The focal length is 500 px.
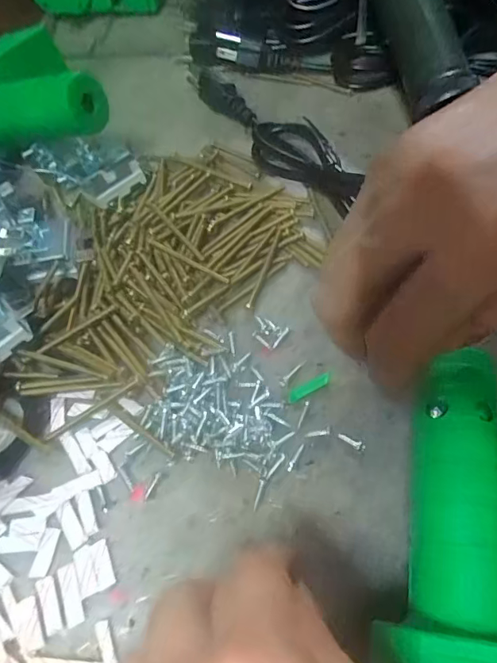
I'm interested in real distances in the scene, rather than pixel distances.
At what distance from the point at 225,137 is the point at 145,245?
125 mm

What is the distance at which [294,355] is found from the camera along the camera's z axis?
0.262m

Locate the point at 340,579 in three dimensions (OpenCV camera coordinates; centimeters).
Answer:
(3.8, 10.0, 20.0)

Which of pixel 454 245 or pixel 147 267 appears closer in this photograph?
pixel 454 245

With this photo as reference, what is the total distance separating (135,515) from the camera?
229mm

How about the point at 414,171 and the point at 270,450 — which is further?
the point at 270,450

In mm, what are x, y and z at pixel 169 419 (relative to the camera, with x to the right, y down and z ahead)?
(-38, 42, 244)

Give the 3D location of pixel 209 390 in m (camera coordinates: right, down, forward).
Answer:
(-0.019, 0.029, 0.250)

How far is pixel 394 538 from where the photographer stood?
0.674ft

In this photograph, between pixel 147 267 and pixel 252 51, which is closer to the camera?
pixel 147 267

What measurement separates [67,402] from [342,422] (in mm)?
141

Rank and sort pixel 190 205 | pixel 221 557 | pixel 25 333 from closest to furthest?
pixel 221 557, pixel 25 333, pixel 190 205

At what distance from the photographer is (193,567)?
21.3cm

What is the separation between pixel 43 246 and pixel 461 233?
0.228 metres

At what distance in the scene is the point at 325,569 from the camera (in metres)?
0.203

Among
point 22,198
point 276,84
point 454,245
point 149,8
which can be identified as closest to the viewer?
point 454,245

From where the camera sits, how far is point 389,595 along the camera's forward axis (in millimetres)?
193

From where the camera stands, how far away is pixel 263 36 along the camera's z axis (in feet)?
1.327

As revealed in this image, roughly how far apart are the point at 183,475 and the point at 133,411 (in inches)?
1.68

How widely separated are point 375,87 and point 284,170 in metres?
0.123

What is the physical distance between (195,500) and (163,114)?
0.293 metres

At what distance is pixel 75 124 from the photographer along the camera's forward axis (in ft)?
0.953

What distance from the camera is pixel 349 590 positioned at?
0.196 metres
